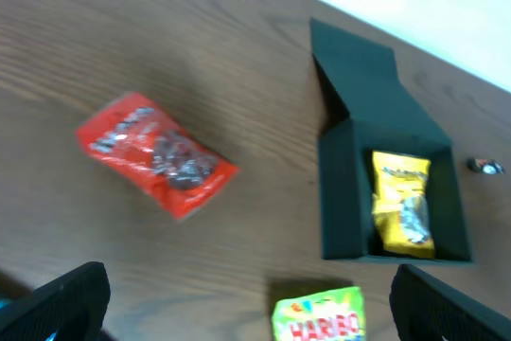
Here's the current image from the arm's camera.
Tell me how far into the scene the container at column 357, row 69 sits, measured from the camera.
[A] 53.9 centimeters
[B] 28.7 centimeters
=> A
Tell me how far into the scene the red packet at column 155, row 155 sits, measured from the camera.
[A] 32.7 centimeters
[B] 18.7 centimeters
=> A
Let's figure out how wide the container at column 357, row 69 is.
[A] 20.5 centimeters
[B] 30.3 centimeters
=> A
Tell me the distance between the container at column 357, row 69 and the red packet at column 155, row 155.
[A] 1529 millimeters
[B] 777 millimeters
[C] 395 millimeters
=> C
